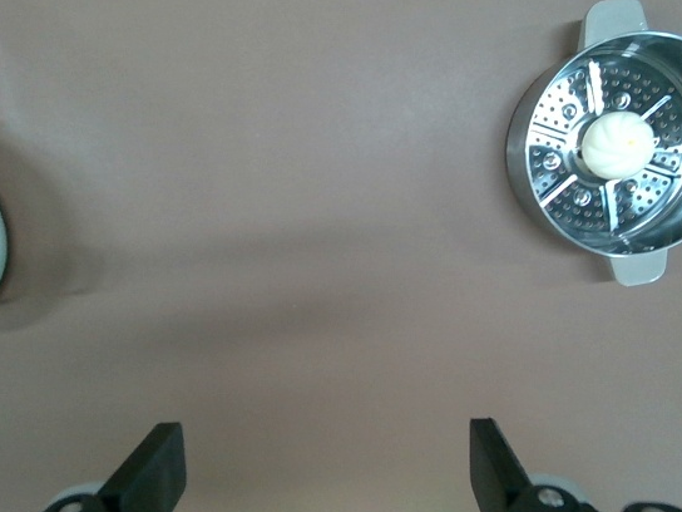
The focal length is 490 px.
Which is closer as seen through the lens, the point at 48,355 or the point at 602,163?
the point at 602,163

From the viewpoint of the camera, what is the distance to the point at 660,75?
540mm

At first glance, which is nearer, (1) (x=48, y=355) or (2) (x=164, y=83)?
(2) (x=164, y=83)

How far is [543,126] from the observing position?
1.844ft

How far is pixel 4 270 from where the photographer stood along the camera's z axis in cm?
64.5

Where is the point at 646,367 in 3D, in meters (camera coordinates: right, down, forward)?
(0.406, 0.148, 0.626)

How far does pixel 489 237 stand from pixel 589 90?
8.14 inches

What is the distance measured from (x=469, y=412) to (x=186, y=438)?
0.392 metres

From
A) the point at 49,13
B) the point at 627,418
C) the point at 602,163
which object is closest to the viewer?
the point at 602,163

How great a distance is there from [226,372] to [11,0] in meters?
0.516

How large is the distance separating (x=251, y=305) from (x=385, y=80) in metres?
0.327

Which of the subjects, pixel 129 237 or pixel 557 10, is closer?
pixel 557 10

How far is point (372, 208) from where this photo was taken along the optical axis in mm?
603

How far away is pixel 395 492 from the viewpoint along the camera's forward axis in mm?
682

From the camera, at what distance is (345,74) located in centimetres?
57.3

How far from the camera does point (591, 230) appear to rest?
58.3 cm

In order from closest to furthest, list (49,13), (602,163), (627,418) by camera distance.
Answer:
(602,163)
(49,13)
(627,418)

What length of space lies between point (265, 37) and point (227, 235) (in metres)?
0.243

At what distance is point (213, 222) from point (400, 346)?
0.289m

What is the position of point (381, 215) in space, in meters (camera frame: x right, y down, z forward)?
(0.051, -0.051, 0.604)

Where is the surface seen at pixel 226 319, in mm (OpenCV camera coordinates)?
(-150, 83, 644)

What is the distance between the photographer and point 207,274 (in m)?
0.633

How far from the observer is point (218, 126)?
593 mm
